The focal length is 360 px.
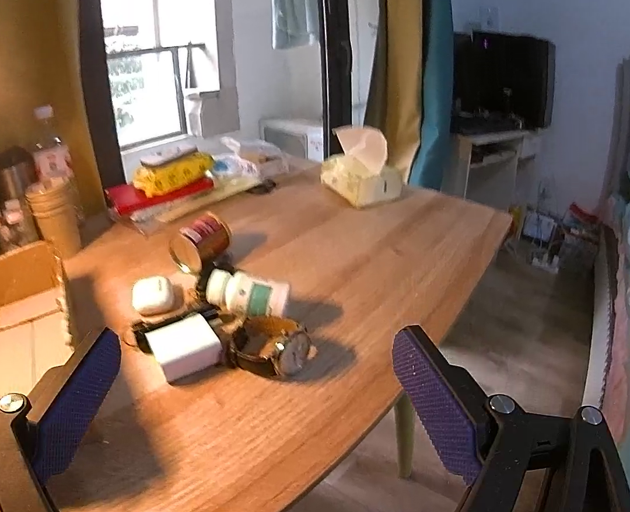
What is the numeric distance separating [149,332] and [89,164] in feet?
1.278

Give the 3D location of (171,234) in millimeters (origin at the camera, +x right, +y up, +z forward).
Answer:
(-218, 31, 515)

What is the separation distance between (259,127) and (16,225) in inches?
95.40

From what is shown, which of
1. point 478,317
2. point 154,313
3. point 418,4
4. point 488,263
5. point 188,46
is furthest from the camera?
point 188,46

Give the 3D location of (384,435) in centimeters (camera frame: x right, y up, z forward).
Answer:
(22.4, -53.6, 97.6)

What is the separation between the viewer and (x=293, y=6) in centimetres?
166.6

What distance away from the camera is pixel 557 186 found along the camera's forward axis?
5.710 feet

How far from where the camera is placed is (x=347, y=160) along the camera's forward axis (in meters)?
0.599

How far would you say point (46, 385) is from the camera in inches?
2.70

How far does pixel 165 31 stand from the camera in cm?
194.2

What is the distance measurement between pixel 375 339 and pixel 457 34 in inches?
66.21

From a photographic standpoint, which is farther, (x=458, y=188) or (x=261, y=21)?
(x=261, y=21)

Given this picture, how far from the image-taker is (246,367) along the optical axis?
293 mm

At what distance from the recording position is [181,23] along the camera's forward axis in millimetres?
1953

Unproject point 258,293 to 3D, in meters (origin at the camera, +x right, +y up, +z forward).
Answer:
(-0.051, -0.035, 0.327)

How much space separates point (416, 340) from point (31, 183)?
588 mm

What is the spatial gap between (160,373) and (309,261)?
0.229 meters

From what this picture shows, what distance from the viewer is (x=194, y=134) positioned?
90.38 inches

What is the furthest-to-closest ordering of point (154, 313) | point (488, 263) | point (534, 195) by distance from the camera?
point (534, 195), point (488, 263), point (154, 313)

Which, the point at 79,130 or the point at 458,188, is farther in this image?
the point at 458,188

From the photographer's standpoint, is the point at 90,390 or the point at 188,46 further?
the point at 188,46

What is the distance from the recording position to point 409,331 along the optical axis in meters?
0.110

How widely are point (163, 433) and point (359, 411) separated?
0.152 metres
